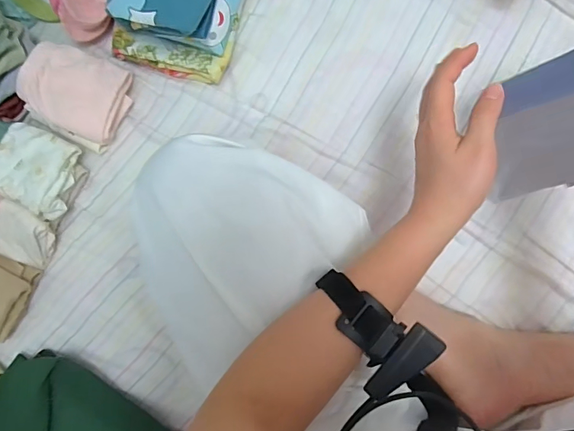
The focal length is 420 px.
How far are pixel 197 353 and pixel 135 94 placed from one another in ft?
1.04

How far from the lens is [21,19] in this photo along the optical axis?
0.51 m

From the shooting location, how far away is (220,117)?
505mm

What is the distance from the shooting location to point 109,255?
1.672 feet

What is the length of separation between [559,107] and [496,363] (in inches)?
10.34

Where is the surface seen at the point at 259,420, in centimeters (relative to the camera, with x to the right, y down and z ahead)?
(-1.9, 14.6, 29.4)

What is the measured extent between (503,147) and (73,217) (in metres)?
0.48

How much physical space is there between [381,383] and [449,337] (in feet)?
0.54

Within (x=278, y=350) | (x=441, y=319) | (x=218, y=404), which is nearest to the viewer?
(x=218, y=404)

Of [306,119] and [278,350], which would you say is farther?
[306,119]

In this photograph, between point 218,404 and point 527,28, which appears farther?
point 527,28

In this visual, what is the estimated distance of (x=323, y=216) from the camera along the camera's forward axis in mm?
386

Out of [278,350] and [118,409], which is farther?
[118,409]

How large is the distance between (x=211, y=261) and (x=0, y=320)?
0.994ft

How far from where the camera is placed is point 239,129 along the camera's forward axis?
0.50 m

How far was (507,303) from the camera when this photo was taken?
481 millimetres

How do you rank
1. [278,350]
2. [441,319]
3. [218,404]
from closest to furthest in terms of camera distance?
[218,404], [278,350], [441,319]

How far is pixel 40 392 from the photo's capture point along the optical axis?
478mm

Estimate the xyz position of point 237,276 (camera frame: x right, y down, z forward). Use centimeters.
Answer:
(-4.3, 5.3, 35.9)

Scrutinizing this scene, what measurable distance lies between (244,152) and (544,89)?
247 millimetres

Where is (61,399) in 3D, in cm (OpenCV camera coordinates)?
(-26.8, 22.0, 48.8)

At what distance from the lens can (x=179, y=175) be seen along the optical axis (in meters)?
0.37

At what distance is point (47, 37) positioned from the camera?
21.05 inches
